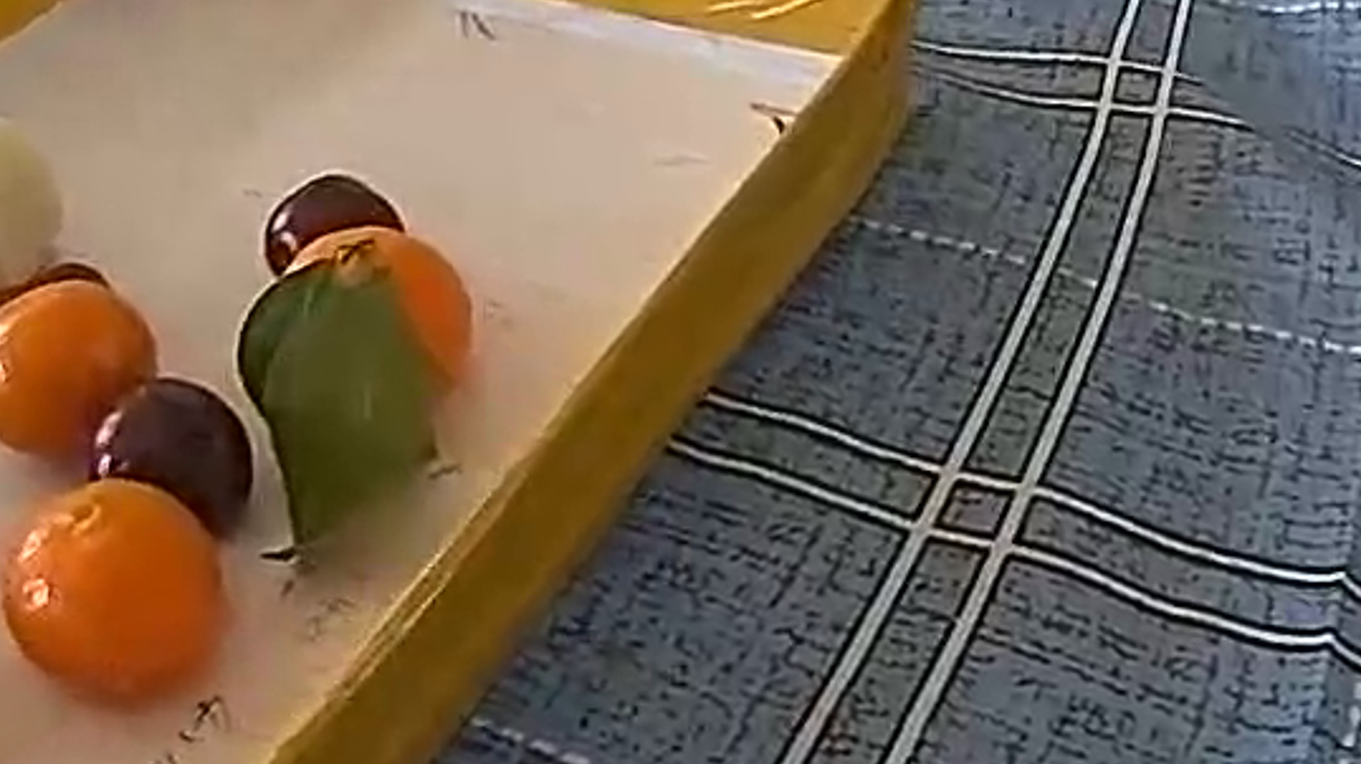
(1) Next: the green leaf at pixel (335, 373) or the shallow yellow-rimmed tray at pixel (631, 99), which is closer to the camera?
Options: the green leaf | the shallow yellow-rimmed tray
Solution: the green leaf
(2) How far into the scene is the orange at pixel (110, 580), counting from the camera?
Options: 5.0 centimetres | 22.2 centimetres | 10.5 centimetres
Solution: 22.2 centimetres
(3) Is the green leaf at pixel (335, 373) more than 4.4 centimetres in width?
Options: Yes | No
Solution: No
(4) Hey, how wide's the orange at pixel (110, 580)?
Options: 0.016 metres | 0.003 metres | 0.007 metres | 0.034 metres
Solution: 0.034 metres
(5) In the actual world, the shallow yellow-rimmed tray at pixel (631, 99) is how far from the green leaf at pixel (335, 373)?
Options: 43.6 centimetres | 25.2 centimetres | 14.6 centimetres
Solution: 14.6 centimetres
